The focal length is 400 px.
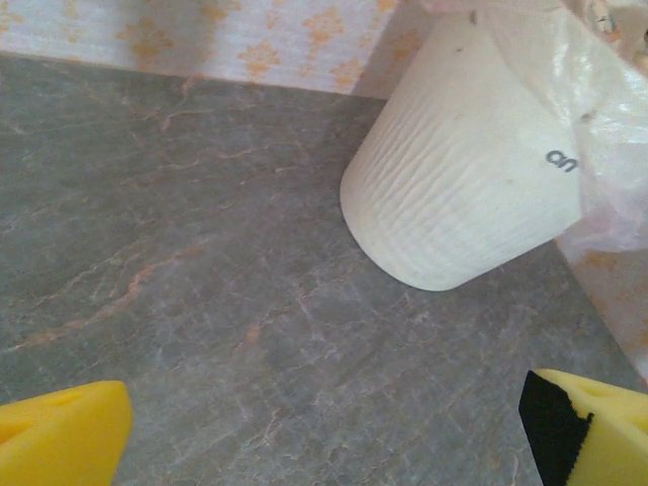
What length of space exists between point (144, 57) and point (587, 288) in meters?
0.739

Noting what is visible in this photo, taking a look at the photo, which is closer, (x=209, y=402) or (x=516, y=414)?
(x=209, y=402)

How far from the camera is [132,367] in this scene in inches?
12.37

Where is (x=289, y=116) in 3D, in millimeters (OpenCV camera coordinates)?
(-41, -175, 548)

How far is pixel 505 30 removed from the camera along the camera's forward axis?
0.261 m

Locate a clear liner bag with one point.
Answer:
[608, 152]

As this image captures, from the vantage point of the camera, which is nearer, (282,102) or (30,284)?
(30,284)

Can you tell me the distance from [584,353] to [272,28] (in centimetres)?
60.9

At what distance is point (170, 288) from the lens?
35.9cm

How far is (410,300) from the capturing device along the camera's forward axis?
0.471m

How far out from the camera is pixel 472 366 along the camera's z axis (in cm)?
46.0

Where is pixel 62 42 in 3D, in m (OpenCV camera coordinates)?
(-0.277, -0.218, 0.425)

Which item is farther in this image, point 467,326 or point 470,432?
point 467,326

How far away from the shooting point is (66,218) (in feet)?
1.149

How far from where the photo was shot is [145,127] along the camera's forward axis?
437 mm

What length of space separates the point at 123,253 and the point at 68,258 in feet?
0.139

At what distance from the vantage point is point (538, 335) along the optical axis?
0.534 m

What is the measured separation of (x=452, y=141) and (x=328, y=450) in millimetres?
284
